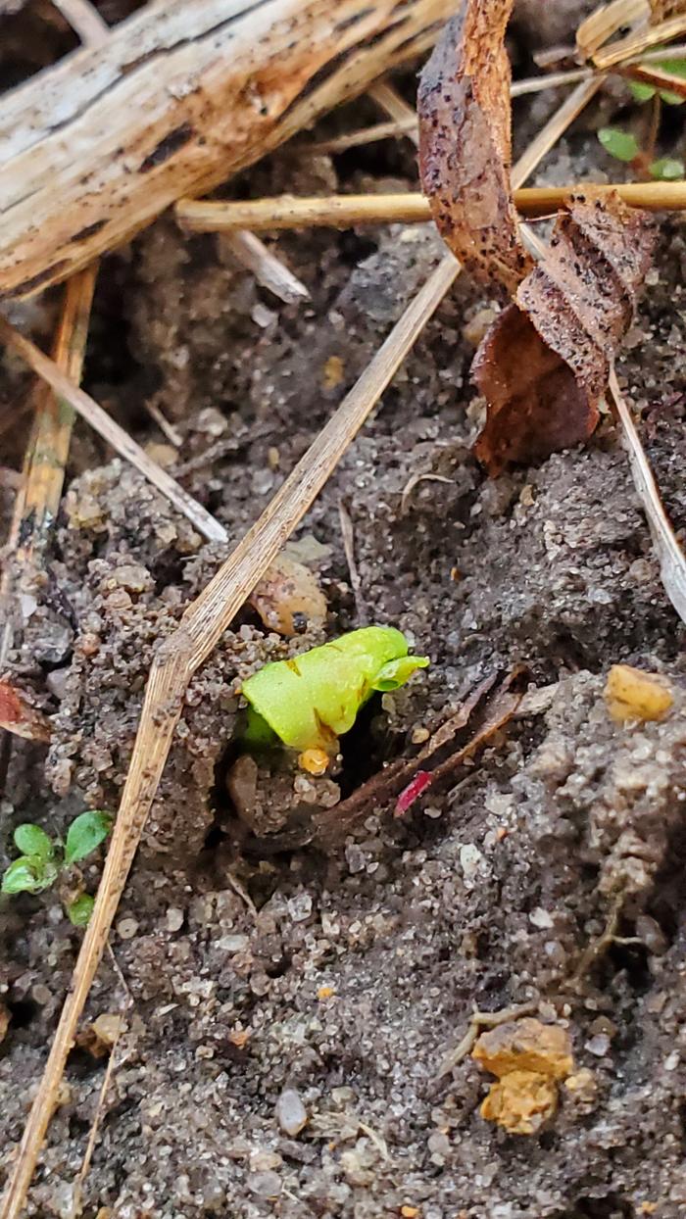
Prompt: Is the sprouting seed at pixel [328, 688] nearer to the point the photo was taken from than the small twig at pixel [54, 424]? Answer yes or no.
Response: yes

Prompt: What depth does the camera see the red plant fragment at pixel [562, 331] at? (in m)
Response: 0.137 m.

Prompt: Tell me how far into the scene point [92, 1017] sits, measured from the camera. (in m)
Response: It's 0.135 m away.

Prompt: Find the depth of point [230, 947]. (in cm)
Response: The camera is 13.5 cm from point [230, 947].

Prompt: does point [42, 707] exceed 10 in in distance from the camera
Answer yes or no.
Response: no

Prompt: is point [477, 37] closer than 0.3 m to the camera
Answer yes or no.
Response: yes

